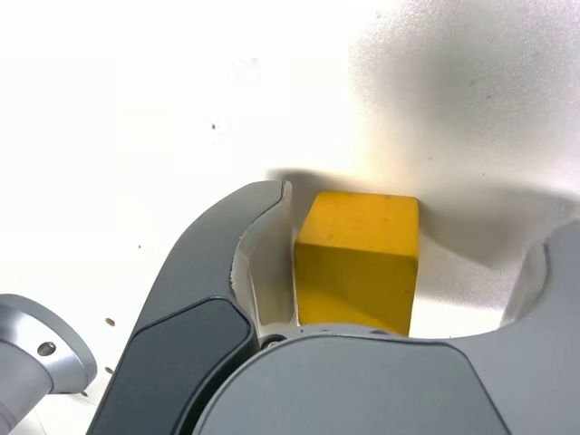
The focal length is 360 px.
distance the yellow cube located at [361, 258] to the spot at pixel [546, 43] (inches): 3
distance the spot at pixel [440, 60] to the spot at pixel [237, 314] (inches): 4
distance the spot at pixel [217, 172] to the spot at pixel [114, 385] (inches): 4
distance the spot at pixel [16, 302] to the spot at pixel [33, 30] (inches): 8
